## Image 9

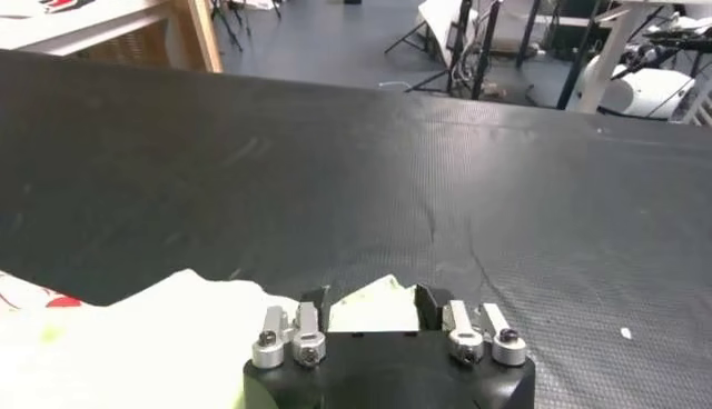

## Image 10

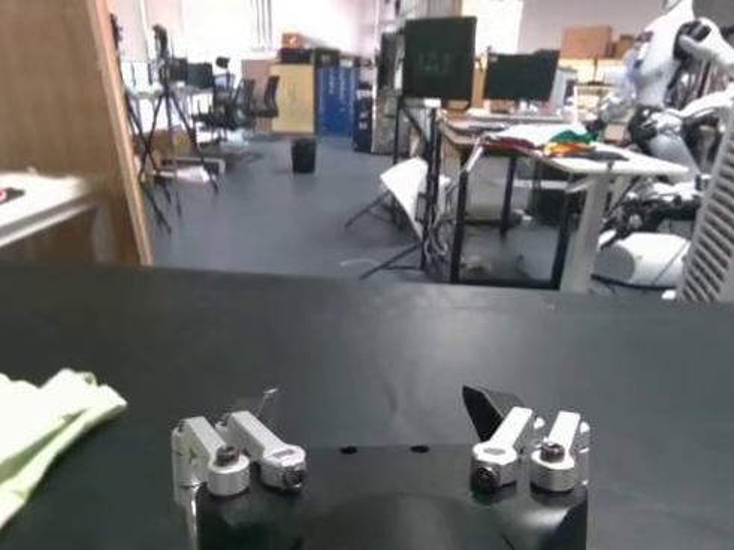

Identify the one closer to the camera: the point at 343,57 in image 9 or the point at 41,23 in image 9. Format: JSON {"answer": "point at 41,23 in image 9"}
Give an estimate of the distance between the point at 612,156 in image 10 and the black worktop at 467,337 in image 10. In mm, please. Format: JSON {"answer_mm": 1273}
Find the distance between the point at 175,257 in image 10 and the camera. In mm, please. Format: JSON {"answer_mm": 2925}
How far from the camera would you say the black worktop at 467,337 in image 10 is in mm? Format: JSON {"answer_mm": 512}
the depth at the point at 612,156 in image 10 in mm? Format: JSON {"answer_mm": 1525}
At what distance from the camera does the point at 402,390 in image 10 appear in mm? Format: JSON {"answer_mm": 423}
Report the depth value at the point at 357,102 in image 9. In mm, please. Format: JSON {"answer_mm": 448}
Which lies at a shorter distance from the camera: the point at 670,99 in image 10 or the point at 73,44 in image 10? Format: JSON {"answer": "point at 73,44 in image 10"}
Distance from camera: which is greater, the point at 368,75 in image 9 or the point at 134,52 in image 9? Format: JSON {"answer": "point at 368,75 in image 9"}
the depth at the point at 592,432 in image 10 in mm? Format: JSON {"answer_mm": 381}
